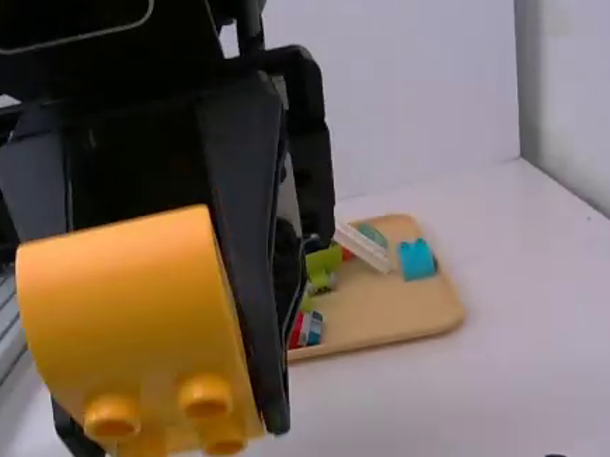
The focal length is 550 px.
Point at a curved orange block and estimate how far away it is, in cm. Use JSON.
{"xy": [128, 304], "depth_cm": 8.8}
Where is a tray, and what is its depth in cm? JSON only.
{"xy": [415, 314], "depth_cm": 52.8}
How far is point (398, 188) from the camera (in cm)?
83.1
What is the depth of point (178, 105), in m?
0.141
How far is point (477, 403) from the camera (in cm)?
41.2
